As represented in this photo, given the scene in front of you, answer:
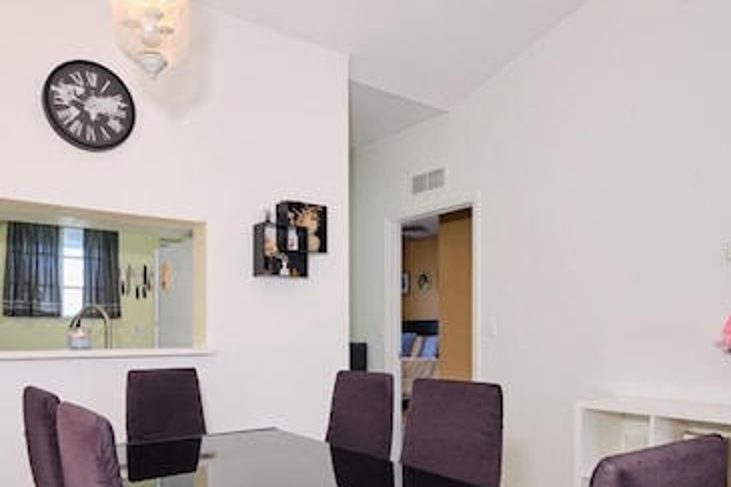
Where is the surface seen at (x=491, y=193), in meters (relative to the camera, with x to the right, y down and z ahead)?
(0.88, -0.33, 4.24)

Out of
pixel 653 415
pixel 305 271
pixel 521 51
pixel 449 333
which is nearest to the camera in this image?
pixel 653 415

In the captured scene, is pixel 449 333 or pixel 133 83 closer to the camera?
pixel 133 83

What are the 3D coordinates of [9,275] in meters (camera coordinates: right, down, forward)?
(-2.39, 0.22, 3.68)

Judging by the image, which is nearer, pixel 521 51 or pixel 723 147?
pixel 723 147

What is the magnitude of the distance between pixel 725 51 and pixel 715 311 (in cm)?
130

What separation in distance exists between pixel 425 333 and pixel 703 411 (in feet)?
19.4

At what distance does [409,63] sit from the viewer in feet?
13.4

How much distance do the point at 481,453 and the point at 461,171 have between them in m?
2.97

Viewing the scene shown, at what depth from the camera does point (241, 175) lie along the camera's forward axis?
3.29 meters

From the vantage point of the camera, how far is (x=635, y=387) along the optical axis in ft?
10.8

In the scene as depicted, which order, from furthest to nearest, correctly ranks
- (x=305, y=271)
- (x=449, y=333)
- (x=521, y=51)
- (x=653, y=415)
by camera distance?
1. (x=449, y=333)
2. (x=521, y=51)
3. (x=305, y=271)
4. (x=653, y=415)

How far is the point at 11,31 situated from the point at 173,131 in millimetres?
826

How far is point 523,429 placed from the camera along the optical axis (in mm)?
3846

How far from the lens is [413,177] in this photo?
15.9 ft

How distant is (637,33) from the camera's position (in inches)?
140

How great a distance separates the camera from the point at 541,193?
3917 mm

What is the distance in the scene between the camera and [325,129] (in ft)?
12.2

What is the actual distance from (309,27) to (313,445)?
2523mm

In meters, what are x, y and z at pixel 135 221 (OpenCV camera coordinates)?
(-1.20, -0.11, 2.94)

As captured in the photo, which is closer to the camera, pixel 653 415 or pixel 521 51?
pixel 653 415

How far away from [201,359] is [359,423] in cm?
112

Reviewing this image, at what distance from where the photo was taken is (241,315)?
3183 millimetres
